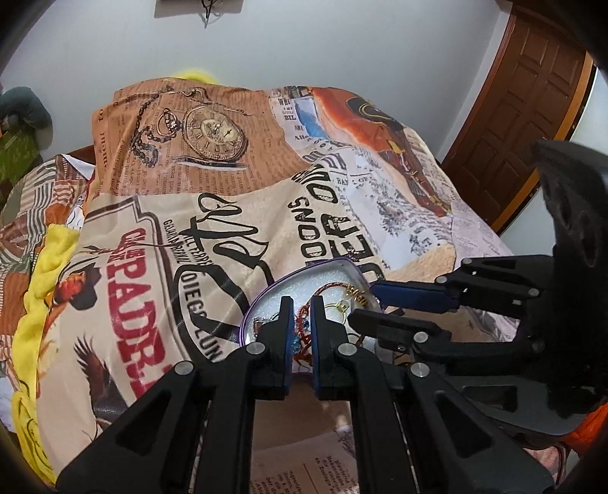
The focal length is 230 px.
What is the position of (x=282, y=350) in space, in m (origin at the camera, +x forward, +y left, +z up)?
(0.080, 0.008, -0.039)

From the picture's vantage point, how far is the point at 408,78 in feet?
3.821

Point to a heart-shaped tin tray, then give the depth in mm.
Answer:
(289, 277), 157 mm

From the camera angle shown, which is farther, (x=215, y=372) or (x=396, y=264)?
(x=396, y=264)

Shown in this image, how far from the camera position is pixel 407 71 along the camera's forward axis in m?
1.117

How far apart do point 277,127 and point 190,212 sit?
0.987 ft

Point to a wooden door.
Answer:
[532,95]

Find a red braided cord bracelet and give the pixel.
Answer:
(331, 287)

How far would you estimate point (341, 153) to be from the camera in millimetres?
335

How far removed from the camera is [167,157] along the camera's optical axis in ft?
0.943

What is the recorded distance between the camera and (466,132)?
1487 mm

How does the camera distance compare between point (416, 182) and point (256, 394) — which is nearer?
point (256, 394)

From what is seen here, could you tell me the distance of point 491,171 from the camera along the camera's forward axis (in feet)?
4.413

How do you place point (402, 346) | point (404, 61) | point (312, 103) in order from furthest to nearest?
point (404, 61)
point (312, 103)
point (402, 346)

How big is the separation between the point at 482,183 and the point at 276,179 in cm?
189.2

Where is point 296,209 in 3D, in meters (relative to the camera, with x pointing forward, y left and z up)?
(0.226, 0.008, 0.035)

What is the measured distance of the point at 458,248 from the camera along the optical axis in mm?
234

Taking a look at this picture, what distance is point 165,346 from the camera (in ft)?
0.422

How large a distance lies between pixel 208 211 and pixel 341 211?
18.0cm

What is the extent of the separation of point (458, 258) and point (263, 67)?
1233 mm

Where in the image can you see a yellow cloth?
(42, 274)
